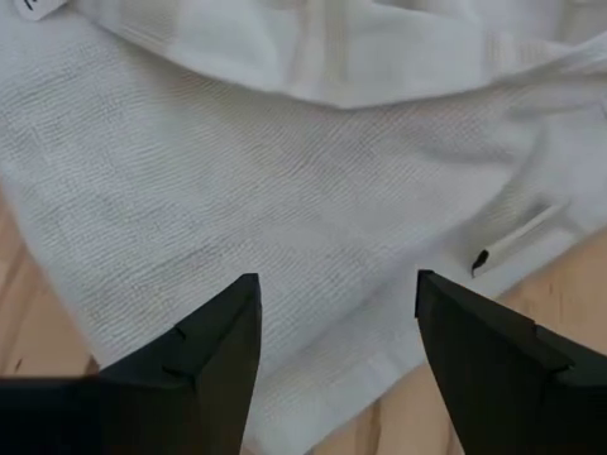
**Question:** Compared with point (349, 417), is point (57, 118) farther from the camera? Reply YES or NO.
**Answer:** NO

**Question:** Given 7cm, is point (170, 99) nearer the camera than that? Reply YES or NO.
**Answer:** NO

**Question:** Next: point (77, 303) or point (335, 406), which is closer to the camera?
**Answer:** point (77, 303)

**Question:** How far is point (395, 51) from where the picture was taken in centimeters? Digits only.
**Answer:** 13.0

